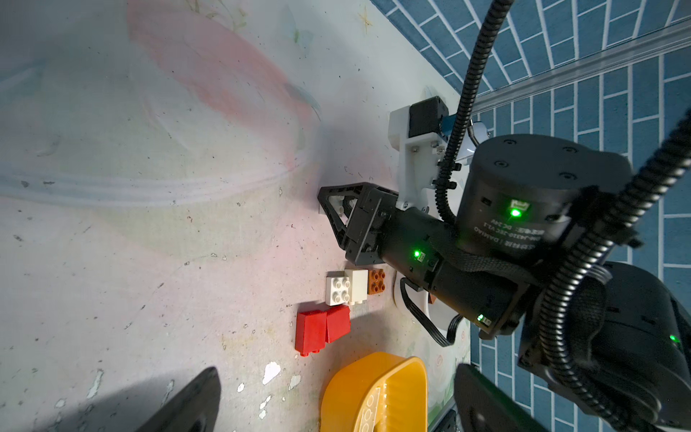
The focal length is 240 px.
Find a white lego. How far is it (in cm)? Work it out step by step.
Position in the image: (337, 284)
Opposite edges: (338, 277), (338, 304)
Apparent size = 304 - 277 = 27 px
True size ≈ 3.2 cm
Depth = focal length × true size / apparent size = 240 × 3.2 / 27 = 28.4 cm
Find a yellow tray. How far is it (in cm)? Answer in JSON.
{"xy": [394, 404], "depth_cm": 37.8}
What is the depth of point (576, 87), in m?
0.58
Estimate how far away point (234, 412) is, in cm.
22.4
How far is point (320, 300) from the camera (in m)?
0.30
